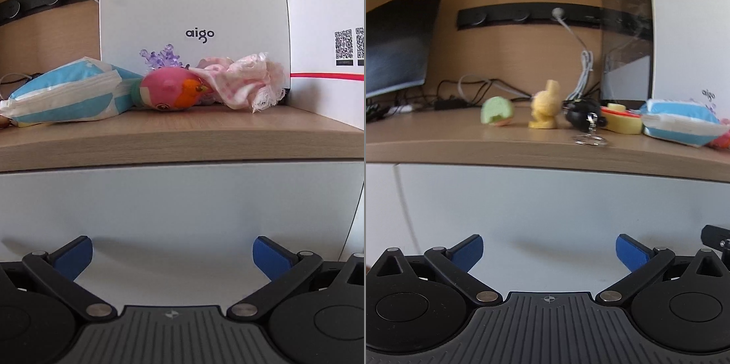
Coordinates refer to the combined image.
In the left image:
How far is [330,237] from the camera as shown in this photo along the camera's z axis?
15.3cm

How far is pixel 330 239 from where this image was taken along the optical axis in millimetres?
153

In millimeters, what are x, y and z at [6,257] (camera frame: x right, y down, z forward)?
(-121, 53, 134)

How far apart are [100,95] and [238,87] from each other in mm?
100

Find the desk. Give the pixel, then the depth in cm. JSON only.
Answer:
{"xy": [169, 135], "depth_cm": 12.2}

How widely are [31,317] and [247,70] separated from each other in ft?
0.592

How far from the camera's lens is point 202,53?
22.5cm

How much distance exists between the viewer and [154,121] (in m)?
0.145

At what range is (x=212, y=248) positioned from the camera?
135 millimetres

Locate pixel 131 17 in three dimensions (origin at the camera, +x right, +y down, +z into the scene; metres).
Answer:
(-0.050, -0.168, 0.208)

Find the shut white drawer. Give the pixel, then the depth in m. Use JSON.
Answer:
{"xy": [135, 204], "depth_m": 0.123}

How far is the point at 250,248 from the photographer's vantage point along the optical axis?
0.451ft

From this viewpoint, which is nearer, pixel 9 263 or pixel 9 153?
pixel 9 263

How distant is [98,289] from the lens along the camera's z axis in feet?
0.481

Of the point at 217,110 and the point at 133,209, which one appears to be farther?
the point at 217,110

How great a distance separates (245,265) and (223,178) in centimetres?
6.0

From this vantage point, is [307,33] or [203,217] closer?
[203,217]

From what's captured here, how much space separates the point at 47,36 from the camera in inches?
21.46
